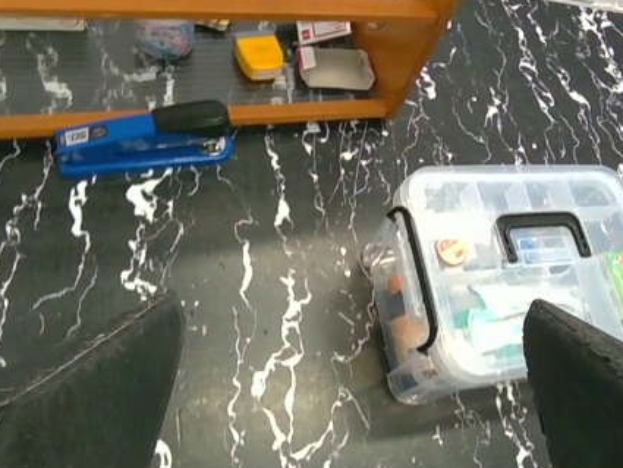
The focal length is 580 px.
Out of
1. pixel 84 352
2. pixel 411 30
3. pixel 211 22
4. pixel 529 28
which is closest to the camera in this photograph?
pixel 84 352

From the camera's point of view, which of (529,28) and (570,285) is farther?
(529,28)

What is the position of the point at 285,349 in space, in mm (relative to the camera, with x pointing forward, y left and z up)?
(491, 22, -98)

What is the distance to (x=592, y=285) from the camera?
0.432m

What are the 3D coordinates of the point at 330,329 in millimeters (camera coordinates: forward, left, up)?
(507, -17, -84)

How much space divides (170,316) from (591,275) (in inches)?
15.25

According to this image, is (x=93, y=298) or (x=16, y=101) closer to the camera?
(x=93, y=298)

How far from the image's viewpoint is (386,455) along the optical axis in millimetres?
470

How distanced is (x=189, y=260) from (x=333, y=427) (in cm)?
18.7

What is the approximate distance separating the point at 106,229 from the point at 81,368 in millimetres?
427

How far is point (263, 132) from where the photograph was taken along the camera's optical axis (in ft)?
1.909

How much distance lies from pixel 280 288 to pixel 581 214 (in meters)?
0.264

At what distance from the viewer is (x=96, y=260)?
489 millimetres

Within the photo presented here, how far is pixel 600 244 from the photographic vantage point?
0.452 metres

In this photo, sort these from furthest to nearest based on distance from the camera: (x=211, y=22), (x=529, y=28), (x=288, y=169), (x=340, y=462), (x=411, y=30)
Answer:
(x=529, y=28) → (x=211, y=22) → (x=288, y=169) → (x=411, y=30) → (x=340, y=462)

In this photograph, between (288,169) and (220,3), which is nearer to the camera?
(220,3)

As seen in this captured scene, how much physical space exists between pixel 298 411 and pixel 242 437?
49 millimetres

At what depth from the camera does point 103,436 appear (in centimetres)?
10.7

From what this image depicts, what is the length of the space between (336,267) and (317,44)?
267 millimetres

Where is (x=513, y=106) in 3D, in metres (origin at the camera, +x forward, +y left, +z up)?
(0.680, -0.246, 0.155)

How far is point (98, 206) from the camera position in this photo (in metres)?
0.511

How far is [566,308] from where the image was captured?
0.418 meters

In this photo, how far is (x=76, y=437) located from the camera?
9.7 cm
